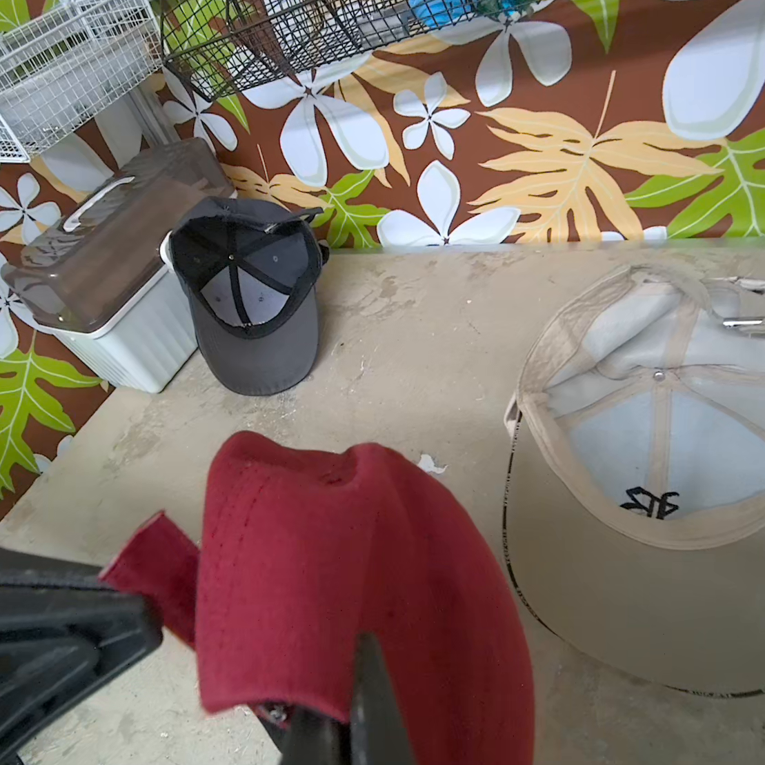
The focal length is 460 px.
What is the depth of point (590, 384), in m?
0.386
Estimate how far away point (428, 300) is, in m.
0.615
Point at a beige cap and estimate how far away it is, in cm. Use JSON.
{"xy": [701, 397], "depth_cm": 36.4}
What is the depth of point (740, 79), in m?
0.428
